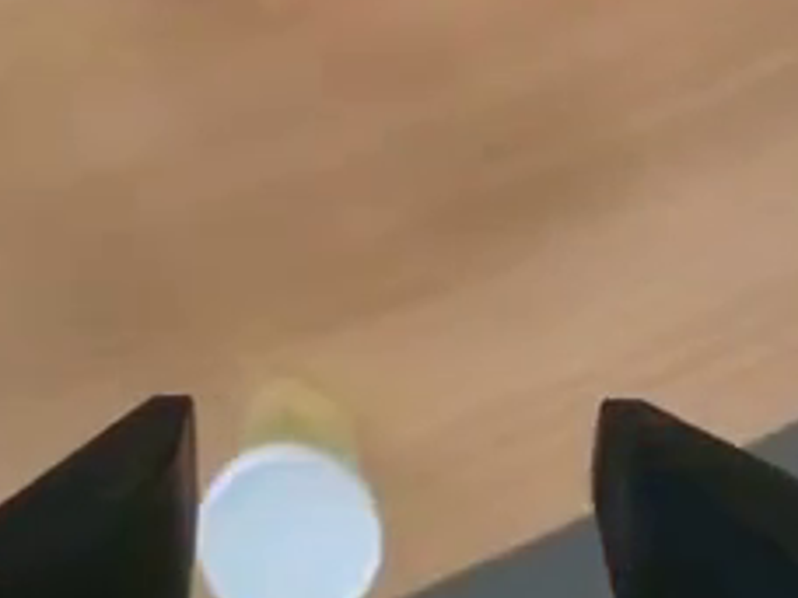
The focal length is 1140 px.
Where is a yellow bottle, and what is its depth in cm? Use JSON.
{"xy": [288, 526], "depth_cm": 16.1}
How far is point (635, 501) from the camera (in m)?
0.094
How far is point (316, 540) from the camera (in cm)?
16.1
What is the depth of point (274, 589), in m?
0.162
